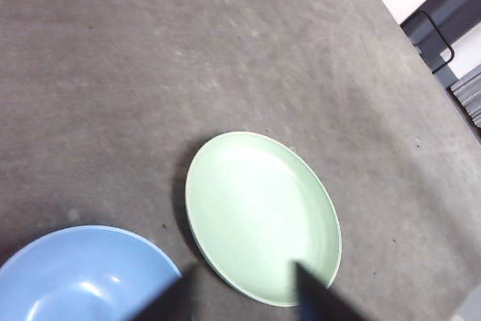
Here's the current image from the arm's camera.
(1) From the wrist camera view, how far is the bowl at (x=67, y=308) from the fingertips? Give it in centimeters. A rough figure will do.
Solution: Approximately 23 centimeters.
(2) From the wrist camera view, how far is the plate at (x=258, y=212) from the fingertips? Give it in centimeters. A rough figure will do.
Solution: Approximately 32 centimeters.
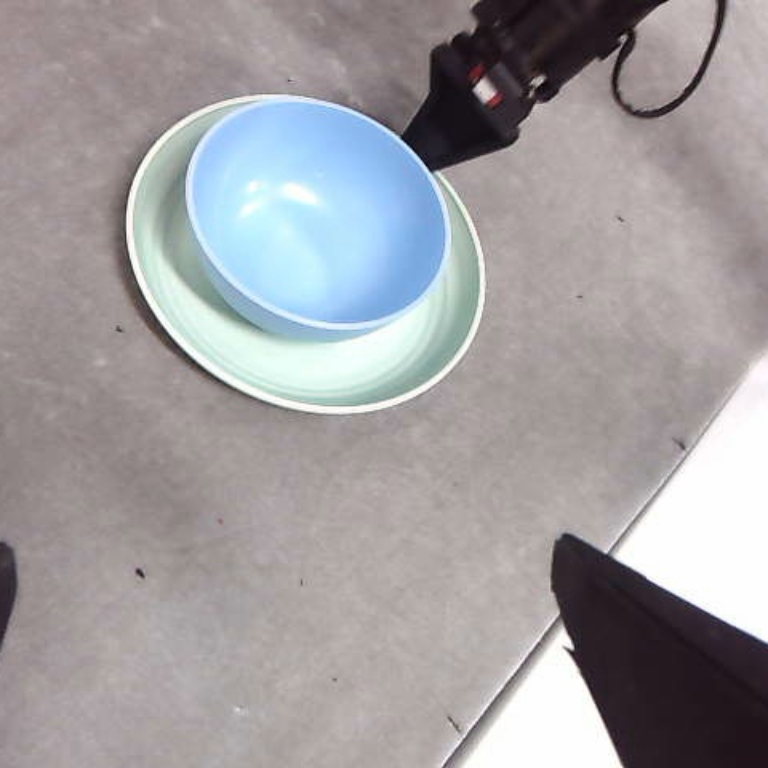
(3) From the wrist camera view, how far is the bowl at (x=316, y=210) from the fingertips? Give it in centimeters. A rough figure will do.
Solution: Approximately 32 centimeters.
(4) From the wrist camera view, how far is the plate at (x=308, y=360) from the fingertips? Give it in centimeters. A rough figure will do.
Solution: Approximately 26 centimeters.
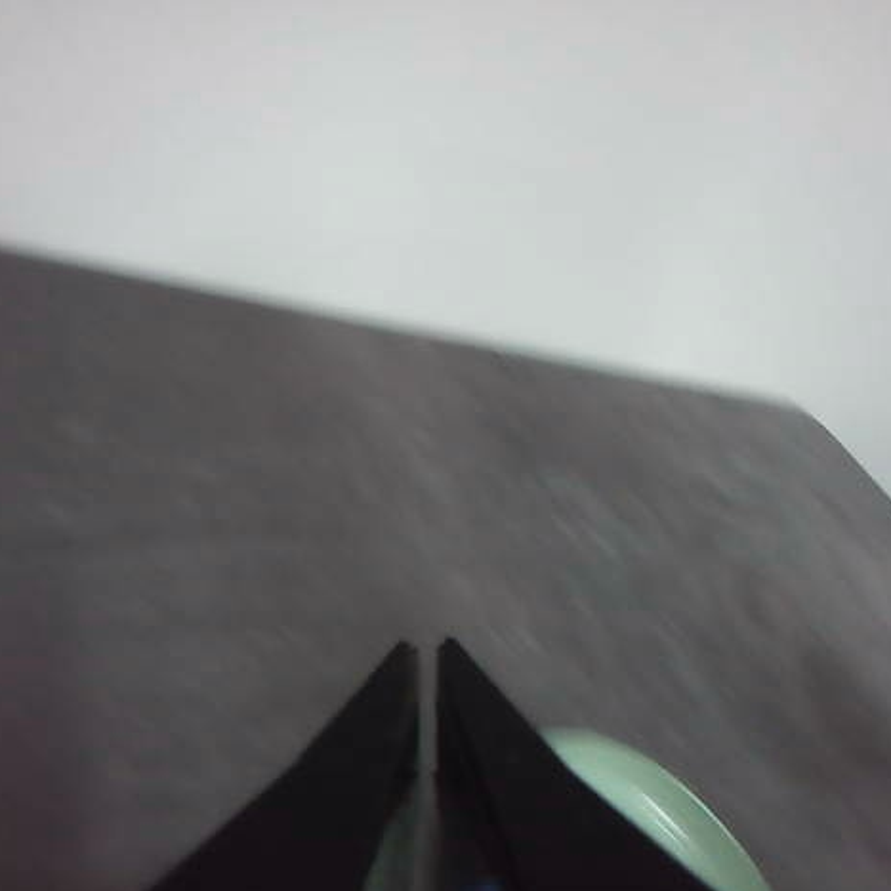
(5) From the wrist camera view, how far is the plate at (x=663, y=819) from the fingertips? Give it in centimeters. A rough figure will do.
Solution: Approximately 44 centimeters.
